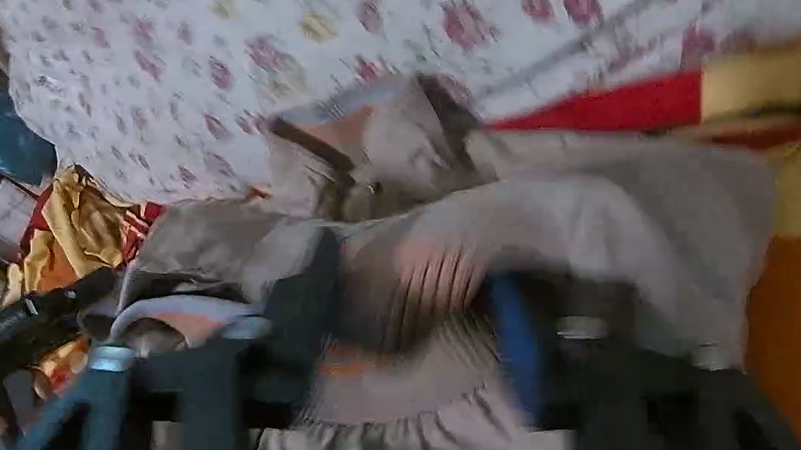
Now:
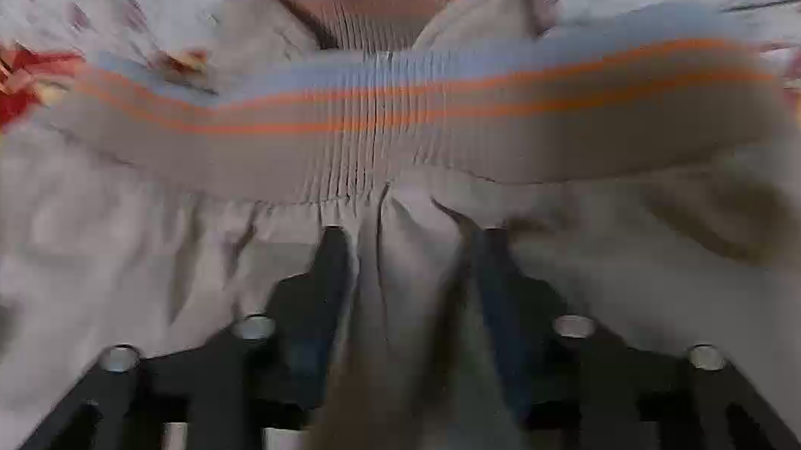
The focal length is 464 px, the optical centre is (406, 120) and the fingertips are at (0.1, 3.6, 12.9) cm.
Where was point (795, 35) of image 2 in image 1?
[671, 25]
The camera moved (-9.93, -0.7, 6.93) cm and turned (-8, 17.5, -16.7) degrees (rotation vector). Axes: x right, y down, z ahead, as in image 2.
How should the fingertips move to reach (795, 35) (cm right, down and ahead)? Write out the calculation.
In image 1: (671, 25)
Lens distortion: too large to triangulate
Estimated depth ≈ 15.1 cm
Right of the camera ≈ 17.5 cm
Down from the camera ≈ -3.8 cm
Offset = (right, down, depth) - fingertips = (17.5, -3.8, 15.1) - (0.1, 3.6, 12.9) = (17.4, -7.4, 2.2) cm
If I closed now, would that point be between the fingertips? no
